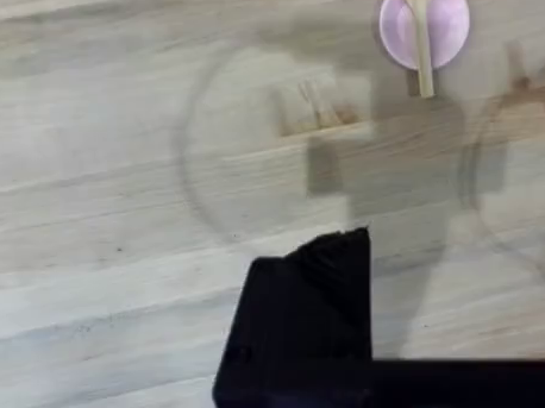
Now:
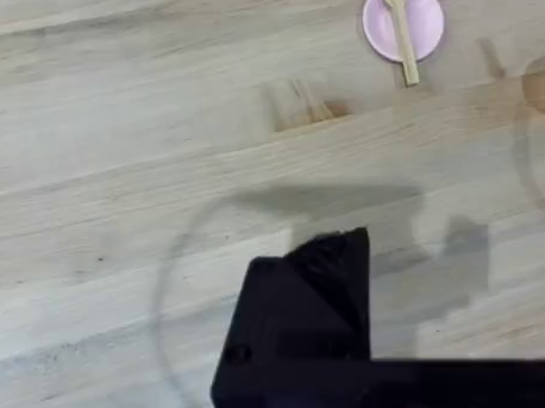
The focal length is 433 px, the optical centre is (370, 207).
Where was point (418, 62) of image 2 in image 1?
[434, 72]
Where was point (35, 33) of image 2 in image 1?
[31, 21]
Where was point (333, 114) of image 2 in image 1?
[342, 121]
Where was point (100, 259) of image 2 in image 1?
[120, 249]
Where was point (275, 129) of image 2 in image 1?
[282, 133]
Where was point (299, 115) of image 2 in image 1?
[306, 121]
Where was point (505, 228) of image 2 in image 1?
[502, 241]
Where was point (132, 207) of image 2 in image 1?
[145, 204]
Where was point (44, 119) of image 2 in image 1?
[52, 115]
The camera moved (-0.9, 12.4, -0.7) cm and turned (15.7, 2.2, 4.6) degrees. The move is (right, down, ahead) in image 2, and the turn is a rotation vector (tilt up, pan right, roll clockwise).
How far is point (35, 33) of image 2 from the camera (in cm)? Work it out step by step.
Same point in image 1: (31, 21)
Lens distortion: small
Corrected for the turn = (31, 21) rotated by (-15.7, -2.2, -4.6) degrees = (19, 173)
Shift in y = 173 - 33 = 140 px
Pixels from centre = 173 - 207 = -34 px
Depth = (focal length × move down - pixels from centre × move ahead) / shift = (433 × 12.4 - (-34) × (-0.7)) / 140 = (5369.2 - 23.8) / 140 = 5345.4 / 140 = 38.2 cm
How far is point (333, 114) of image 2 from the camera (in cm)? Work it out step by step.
Same point in image 1: (342, 121)
Lens distortion: small
Corrected for the turn = (342, 121) rotated by (-15.7, -2.2, -4.6) degrees = (324, 244)
Shift in y = 244 - 114 = 130 px
Pixels from centre = 244 - 207 = 37 px
Depth = (focal length × move down - pixels from centre × move ahead) / shift = (433 × 12.4 - 37 × (-0.7)) / 130 = (5369.2 - (-25.9)) / 130 = 5395.1 / 130 = 41.5 cm
